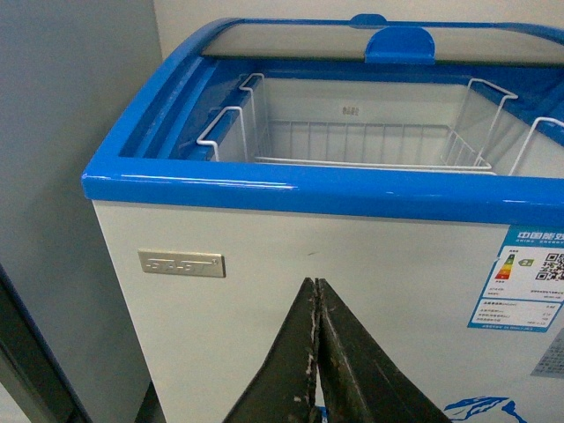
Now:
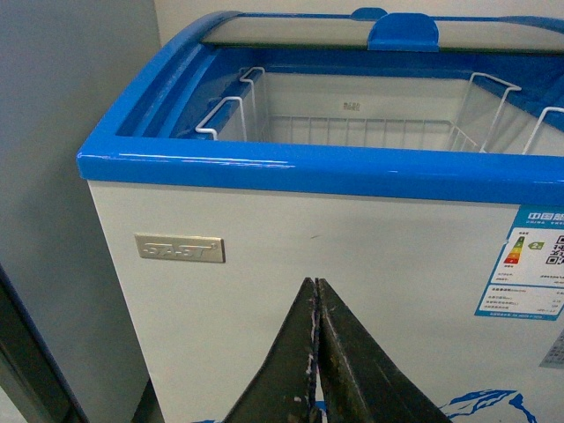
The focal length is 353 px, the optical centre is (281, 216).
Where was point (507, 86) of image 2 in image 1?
[504, 94]
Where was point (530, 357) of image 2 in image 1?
[521, 366]
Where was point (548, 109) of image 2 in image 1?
[540, 119]
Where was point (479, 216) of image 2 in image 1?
[471, 235]
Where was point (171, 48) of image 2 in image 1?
[171, 63]
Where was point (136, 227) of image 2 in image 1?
[139, 244]
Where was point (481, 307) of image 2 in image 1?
[474, 320]
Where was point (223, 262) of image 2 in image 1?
[223, 276]
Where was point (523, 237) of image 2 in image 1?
[513, 254]
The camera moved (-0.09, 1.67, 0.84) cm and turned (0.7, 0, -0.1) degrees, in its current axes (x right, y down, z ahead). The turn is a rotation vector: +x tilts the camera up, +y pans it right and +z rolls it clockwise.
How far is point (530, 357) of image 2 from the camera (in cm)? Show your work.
In image 1: (521, 366)
Lens distortion: small
Without the rotation = (521, 366) rotated by (-0.7, 0, 0.1) degrees = (522, 372)
Parallax in y = 372 - 357 = 15 px
Pixels from centre = 372 - 216 = 156 px
Depth = (focal length * move down - pixels from centre * move ahead) / parallax = (353 * 1.67 - 156 * 0.84) / 15 = (589.51 - 131.04) / 15 = 458.47 / 15 = 30.6 cm
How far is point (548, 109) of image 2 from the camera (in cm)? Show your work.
In image 1: (540, 119)
Lens distortion: small
Without the rotation = (540, 119) rotated by (-0.7, 0, 0.1) degrees = (539, 124)
Parallax in y = 124 - 109 = 15 px
Pixels from centre = 124 - 216 = -92 px
Depth = (focal length * move down - pixels from centre * move ahead) / parallax = (353 * 1.67 - (-92) * 0.84) / 15 = (589.51 - (-77.28)) / 15 = 666.79 / 15 = 44.5 cm
